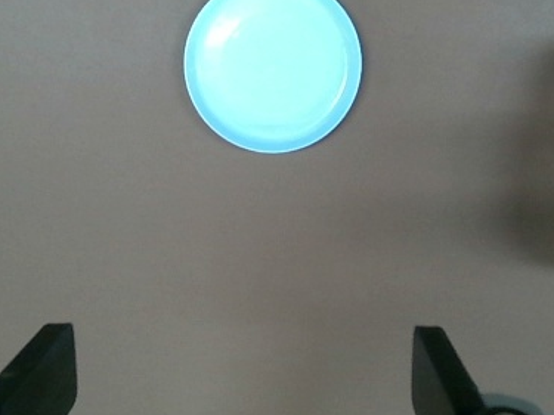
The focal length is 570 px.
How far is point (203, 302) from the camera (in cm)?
65.3
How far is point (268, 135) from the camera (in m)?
0.62
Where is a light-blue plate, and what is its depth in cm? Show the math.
Location: (272, 62)
Endpoints: (185, 64), (361, 64)
Size in the image = 361 - 185 = 176 px
Actual size: about 18.5 cm
Depth = focal length * actual size / size in the image = 570 * 18.5 / 176 = 59.9 cm
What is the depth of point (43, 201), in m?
0.64
